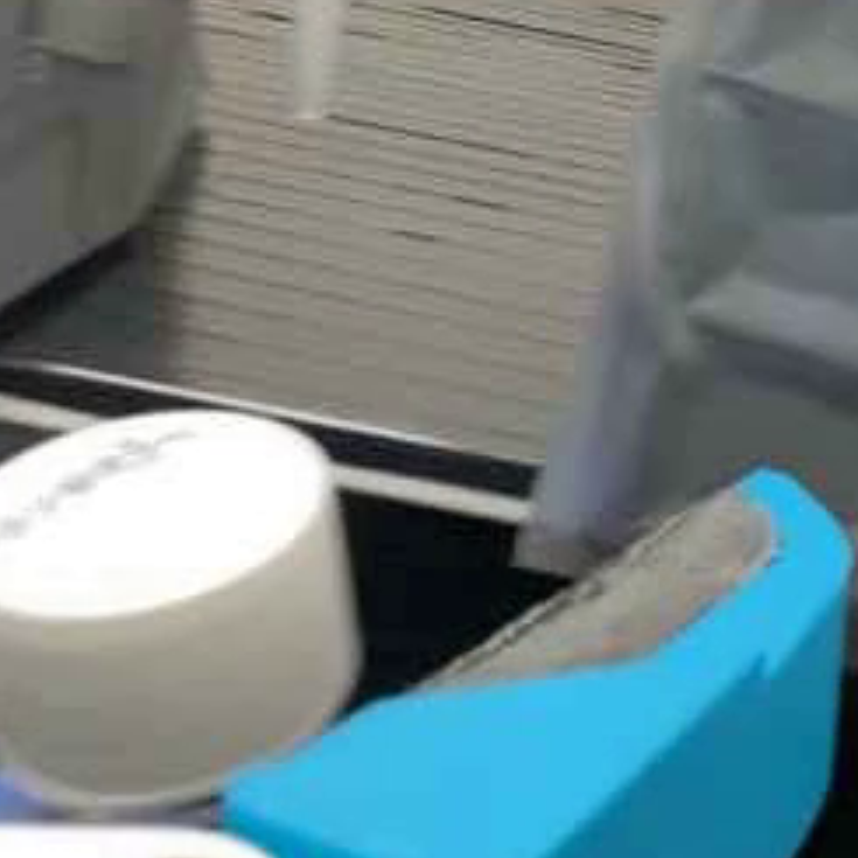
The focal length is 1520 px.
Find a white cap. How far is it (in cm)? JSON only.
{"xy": [141, 579], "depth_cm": 15.1}
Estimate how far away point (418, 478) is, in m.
0.273
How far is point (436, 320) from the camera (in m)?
0.322
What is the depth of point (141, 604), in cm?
14.8
